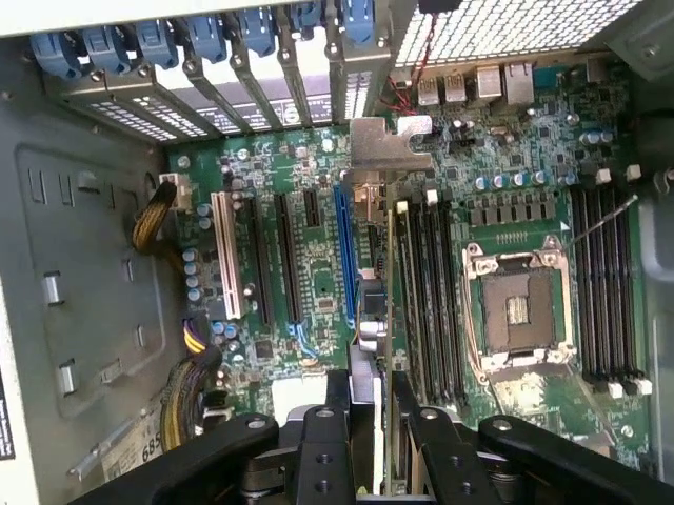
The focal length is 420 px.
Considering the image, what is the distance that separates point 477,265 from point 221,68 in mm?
203

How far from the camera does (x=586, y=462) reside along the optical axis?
0.278 ft

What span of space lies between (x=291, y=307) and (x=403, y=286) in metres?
0.080

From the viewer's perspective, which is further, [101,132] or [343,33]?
[101,132]

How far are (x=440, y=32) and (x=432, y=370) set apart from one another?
0.691 ft

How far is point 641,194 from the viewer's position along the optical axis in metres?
0.283

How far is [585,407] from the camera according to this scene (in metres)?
0.297

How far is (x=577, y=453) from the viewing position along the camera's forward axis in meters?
0.088

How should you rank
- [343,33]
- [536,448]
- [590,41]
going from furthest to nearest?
[590,41] > [343,33] > [536,448]

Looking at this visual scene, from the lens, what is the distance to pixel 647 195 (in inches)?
11.05

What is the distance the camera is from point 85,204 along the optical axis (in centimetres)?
20.0

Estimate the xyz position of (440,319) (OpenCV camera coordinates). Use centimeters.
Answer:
(7.3, 4.3, 28.9)

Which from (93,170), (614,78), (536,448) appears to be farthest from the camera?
(614,78)

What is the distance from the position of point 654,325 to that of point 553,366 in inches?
2.98

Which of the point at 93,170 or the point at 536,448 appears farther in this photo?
the point at 93,170

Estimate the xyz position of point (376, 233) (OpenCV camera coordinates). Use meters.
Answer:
(0.028, -0.017, 0.285)

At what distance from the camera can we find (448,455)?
0.085 meters

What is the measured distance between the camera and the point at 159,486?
3.00 inches

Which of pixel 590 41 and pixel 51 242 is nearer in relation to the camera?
pixel 51 242

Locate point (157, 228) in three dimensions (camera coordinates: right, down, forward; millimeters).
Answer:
(-97, -16, 225)

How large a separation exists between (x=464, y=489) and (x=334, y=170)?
0.236 meters

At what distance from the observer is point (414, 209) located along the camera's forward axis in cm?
27.5

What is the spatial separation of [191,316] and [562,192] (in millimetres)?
274
